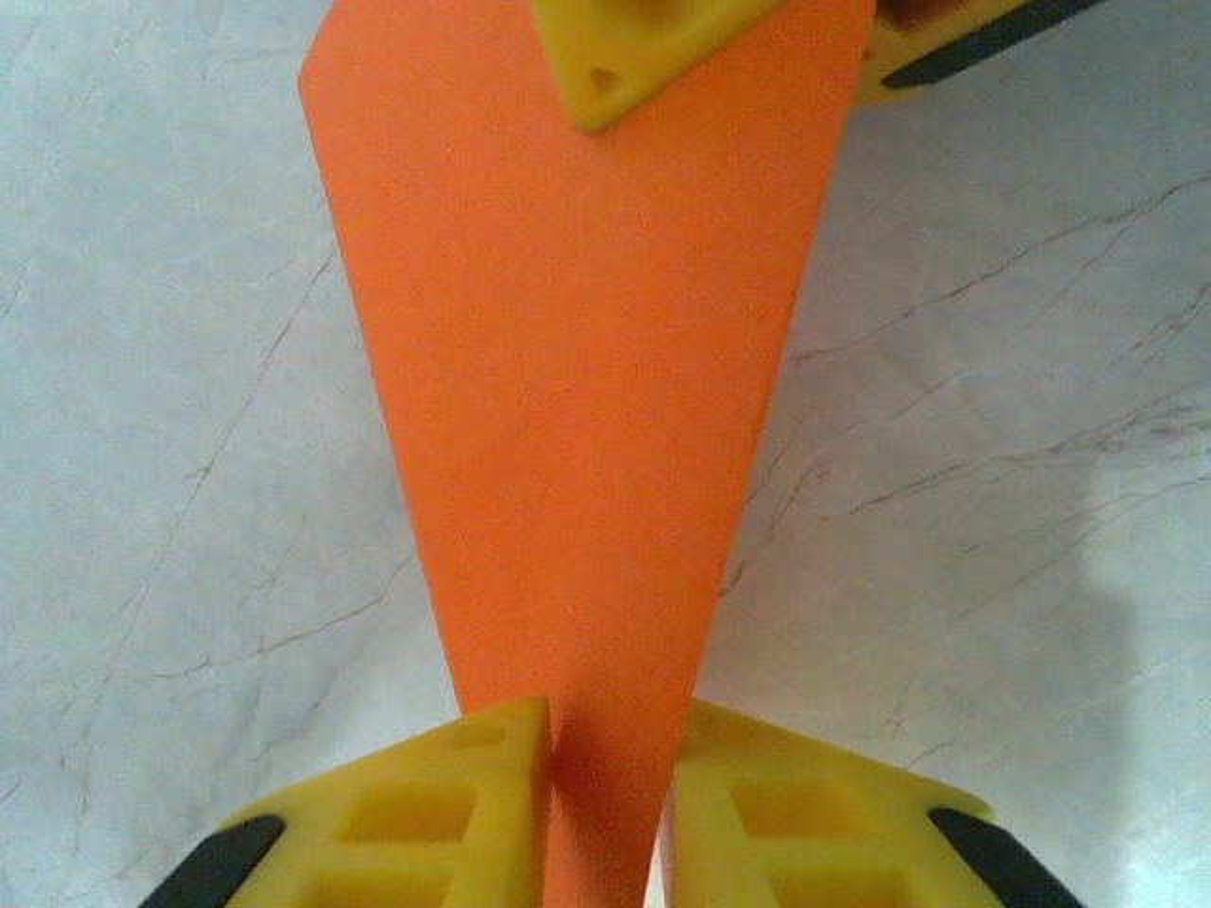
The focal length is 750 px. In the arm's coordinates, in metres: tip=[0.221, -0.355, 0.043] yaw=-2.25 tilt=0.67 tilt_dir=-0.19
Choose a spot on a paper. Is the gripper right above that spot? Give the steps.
Paper: at (579, 417)
Where the gripper would land: (601, 737)
Offset right in the image ≈ -0.001 m
Offset up in the image ≈ 0.040 m
Image right, in the arm's axes = (cos(yaw), sin(yaw)) = (cos(-2.25), sin(-2.25)) = (-0.628, -0.778)
Image up, in the arm's axes = (-sin(yaw), cos(yaw)) = (0.778, -0.628)
Move = offset right × image right + offset up × image up = -0.001 × (-0.628, -0.778) + 0.040 × (0.778, -0.628) = (0.032, -0.024) m
Goal = tip + move = (0.221, -0.355) + (0.032, -0.024) = (0.253, -0.379) m
Length of the move = √(0.032² + (-0.024)²) = 0.040 m
Lined up (within 0.02 m)? 0.040 ≥ 0.02, so no
